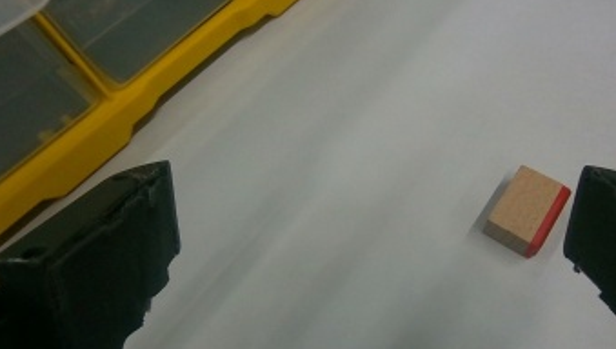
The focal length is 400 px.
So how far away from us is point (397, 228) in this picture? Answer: 193 mm.
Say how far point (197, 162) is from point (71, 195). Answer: 78 mm.
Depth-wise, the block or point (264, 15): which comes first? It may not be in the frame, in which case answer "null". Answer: The block.
